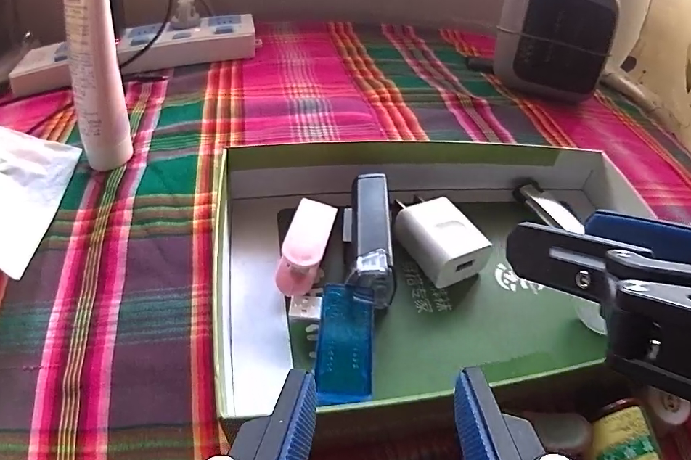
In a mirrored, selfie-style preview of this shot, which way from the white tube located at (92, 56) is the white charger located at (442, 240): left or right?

Left

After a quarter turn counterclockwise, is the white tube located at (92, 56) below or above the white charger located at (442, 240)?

Below

